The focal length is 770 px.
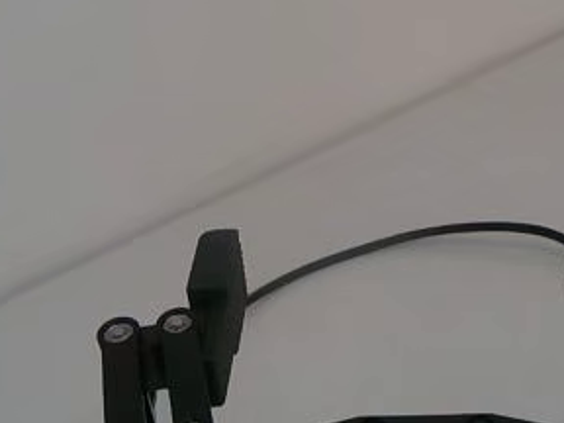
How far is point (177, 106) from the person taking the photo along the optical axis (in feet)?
1.577

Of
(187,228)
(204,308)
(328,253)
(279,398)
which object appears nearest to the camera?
(204,308)

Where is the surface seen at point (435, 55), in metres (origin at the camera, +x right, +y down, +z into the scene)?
(0.114, -0.115, 0.559)

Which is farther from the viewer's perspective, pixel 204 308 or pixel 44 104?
pixel 44 104

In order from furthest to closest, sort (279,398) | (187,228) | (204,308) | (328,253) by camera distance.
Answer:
(187,228), (328,253), (279,398), (204,308)

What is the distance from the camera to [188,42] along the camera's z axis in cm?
46.9

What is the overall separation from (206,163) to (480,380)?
0.864ft

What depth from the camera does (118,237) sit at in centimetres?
49.8

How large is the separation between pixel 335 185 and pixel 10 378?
0.204m

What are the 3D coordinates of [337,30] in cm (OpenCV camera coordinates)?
(3.8, -12.2, 51.3)

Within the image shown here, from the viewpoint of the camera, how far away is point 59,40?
1.427 ft

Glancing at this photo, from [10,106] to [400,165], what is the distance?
0.220 metres

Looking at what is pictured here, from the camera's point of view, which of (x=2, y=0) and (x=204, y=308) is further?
(x=2, y=0)

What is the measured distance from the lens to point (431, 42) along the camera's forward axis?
1.811 ft

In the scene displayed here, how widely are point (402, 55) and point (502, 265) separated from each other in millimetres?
242

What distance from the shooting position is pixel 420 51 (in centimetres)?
55.0

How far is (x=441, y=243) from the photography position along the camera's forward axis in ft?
1.239

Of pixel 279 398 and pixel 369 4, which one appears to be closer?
pixel 279 398

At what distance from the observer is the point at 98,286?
1.554 ft

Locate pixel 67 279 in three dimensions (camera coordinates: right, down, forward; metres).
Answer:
(-0.127, 0.040, 0.484)

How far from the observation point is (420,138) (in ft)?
1.572

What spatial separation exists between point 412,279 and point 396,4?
0.786 ft

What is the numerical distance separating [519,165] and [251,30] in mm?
189
